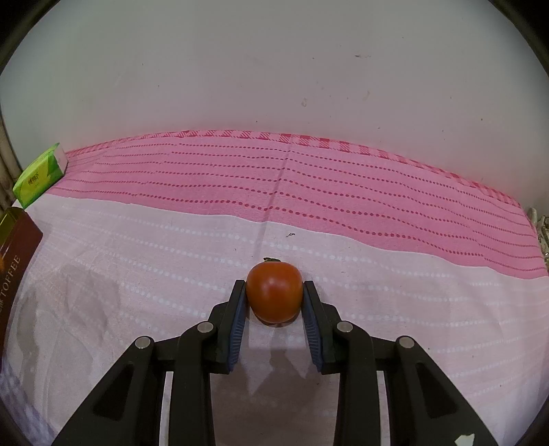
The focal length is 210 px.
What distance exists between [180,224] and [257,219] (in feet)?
0.206

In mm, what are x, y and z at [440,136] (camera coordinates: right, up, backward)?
(226, 129, -198)

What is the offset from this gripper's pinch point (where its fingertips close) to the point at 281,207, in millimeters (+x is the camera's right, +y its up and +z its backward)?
(5, 56, -41)

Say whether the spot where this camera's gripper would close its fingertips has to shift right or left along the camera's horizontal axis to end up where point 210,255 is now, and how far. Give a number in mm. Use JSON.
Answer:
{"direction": "left", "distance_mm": 44}

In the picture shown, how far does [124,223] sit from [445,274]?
0.284m

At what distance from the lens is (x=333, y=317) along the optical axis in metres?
0.089

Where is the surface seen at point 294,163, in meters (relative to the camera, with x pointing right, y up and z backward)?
(0.022, 0.071, -0.212)

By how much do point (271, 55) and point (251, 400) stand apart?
307 mm

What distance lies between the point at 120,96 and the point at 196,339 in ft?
1.269

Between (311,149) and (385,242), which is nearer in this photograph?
(385,242)

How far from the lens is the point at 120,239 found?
0.151 m

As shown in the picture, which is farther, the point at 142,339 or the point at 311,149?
the point at 311,149

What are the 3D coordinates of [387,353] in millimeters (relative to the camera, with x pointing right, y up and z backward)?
(45, -48, -64)

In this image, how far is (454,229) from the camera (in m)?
0.158

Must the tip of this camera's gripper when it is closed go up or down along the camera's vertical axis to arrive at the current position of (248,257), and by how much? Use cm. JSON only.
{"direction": "up", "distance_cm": 1.9}

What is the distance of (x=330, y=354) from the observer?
6.6 cm

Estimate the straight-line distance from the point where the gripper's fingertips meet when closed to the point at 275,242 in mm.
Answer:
34

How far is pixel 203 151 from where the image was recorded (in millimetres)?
233

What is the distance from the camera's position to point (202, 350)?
66mm

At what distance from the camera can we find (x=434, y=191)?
191mm

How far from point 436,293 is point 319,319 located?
0.349ft

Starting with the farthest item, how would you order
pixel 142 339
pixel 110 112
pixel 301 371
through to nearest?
pixel 110 112 → pixel 301 371 → pixel 142 339

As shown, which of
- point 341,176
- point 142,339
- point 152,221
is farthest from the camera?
point 341,176

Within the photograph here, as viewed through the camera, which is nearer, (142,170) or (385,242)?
(385,242)

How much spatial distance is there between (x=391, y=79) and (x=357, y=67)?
44 millimetres

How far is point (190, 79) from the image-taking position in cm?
21.4

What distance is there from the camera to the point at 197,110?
0.249m
